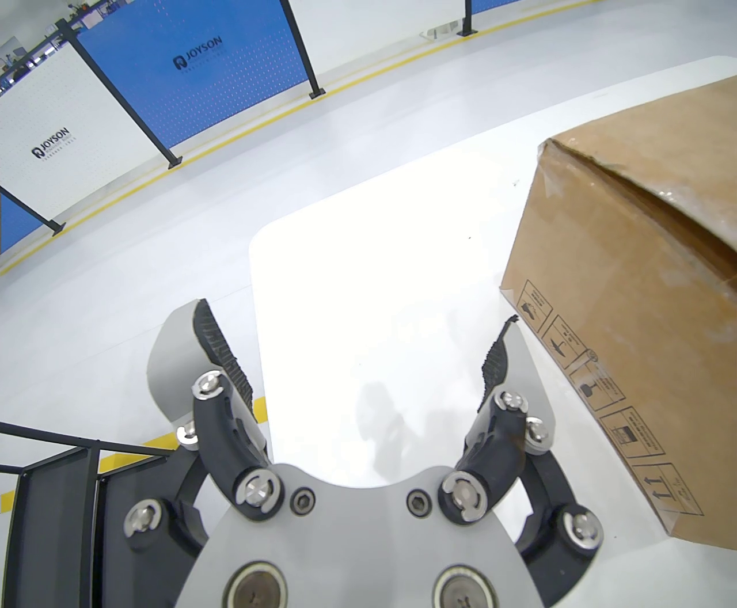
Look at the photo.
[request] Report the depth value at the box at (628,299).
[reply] Around 14 centimeters.
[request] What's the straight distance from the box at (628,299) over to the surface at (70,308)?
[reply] Around 261 centimeters.
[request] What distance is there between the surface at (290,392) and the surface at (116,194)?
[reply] Around 318 centimeters.
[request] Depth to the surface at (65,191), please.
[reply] Around 223 centimeters.
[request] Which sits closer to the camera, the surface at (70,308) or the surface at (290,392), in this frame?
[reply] The surface at (290,392).
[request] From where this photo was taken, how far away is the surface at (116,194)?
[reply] Around 237 centimeters.
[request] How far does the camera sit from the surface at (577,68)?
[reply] Around 162 centimeters.
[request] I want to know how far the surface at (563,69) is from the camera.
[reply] Around 165 centimeters.
